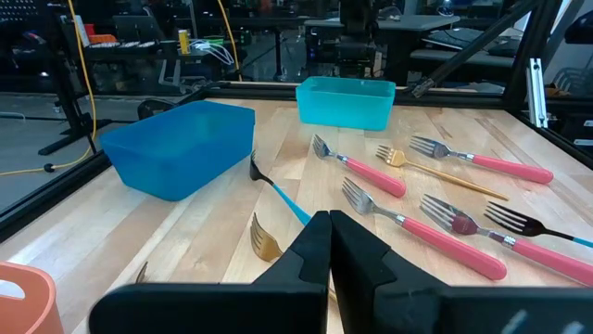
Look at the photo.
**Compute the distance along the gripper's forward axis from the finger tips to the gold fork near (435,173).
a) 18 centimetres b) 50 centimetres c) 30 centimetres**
c

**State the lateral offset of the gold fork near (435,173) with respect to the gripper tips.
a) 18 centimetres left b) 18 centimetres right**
b

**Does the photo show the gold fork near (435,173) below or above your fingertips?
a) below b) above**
b

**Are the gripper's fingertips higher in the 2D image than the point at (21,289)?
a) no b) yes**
b

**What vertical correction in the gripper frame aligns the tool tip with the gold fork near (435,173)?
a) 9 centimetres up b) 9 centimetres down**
b

